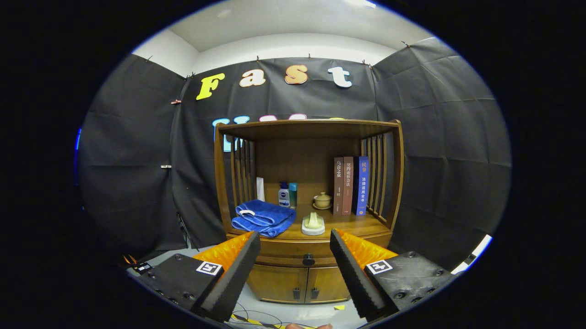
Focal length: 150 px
Operator: Is the white dish at column 313, row 224 more remote from the camera than point column 179, row 130?
Robot: No
Operator: Is the countertop at column 348, row 225 more remote from the camera than the dark round knob at column 308, row 260?
Robot: Yes
Operator: Is point column 330, row 86 more remote from the camera than the lidded ceramic cup at column 322, row 200?
Robot: Yes
Operator: Is point column 344, row 106 more remote from the camera than the folded blue towel at column 263, row 218?
Robot: Yes
Operator: Is point column 255, row 92 more remote from the camera than point column 284, row 222?
Robot: Yes
